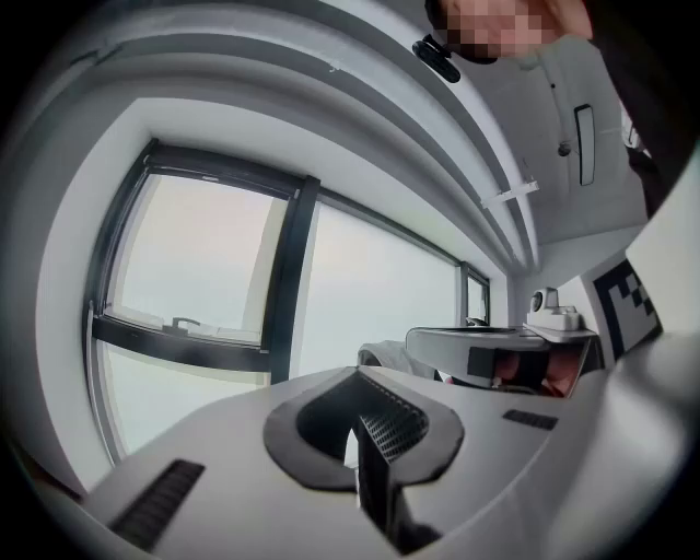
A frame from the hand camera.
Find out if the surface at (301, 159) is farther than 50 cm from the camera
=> yes
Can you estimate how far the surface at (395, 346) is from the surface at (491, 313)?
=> 195.5 cm
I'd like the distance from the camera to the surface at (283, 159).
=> 63.3 cm
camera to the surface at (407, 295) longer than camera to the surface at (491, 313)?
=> no
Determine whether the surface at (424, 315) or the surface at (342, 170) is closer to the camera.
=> the surface at (342, 170)
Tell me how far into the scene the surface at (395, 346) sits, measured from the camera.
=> 62.9 cm
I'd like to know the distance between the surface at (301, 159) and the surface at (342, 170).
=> 20.1 cm
